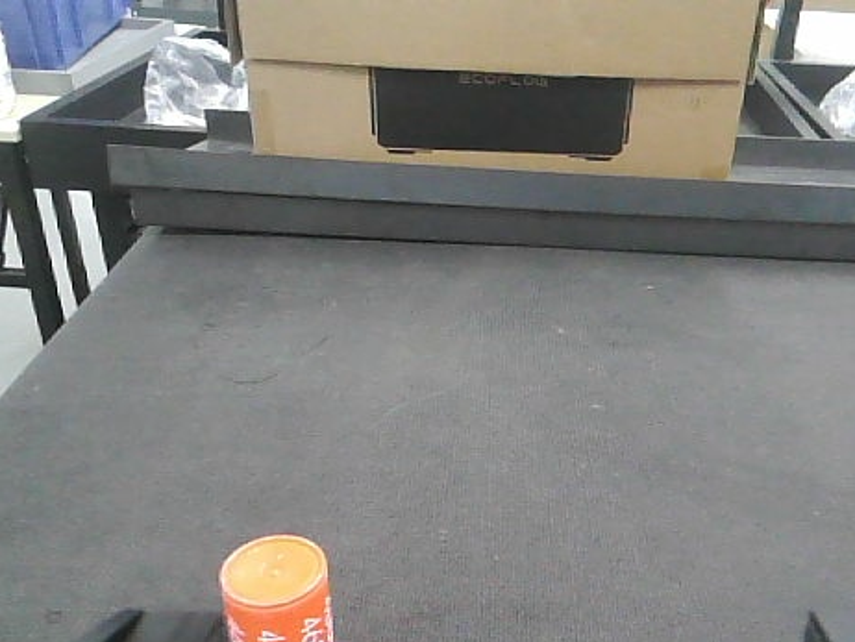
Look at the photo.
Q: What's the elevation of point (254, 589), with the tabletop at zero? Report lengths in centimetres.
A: 7.8 centimetres.
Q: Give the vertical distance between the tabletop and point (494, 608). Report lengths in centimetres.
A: 0.0 centimetres.
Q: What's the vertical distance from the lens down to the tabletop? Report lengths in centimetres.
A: 35.0 centimetres.
